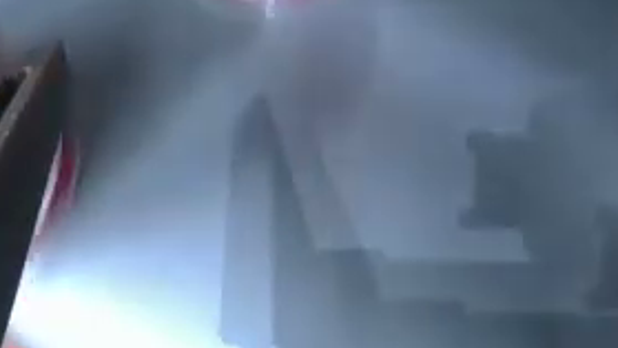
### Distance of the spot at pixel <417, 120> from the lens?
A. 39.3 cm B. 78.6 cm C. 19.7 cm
C

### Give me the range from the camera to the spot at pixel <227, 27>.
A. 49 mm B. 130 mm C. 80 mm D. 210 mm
D

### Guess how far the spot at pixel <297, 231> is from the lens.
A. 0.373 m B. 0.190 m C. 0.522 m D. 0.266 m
B

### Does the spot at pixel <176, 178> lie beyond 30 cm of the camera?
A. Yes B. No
B

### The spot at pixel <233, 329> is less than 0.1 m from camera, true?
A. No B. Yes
A

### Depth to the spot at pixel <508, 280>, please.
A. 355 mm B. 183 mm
B

